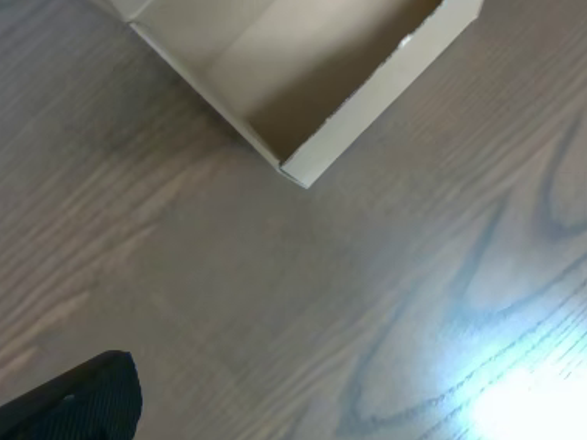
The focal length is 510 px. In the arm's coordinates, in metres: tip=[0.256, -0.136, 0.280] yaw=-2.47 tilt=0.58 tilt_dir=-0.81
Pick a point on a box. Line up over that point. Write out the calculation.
Box: pixel (301, 14)
Going straight down, the gripper lands at: (383, 291)
Error right in the image ≈ -0.068 m
Error up in the image ≈ 0.220 m
Image right, in the arm's axes = (cos(yaw), sin(yaw)) = (cos(-2.47), sin(-2.47)) = (-0.783, -0.622)
Image up, in the arm's axes = (-sin(yaw), cos(yaw)) = (0.622, -0.783)
Move = error right × image right + error up × image up = -0.068 × (-0.783, -0.622) + 0.220 × (0.622, -0.783) = (0.190, -0.130) m
New position = tip + move = (0.256, -0.136) + (0.190, -0.130) = (0.446, -0.266) m
Distance to move = √(0.190² + (-0.130)²) = 0.230 m
Already lined up (within 0.02 m)? 0.230 ≥ 0.02, so no
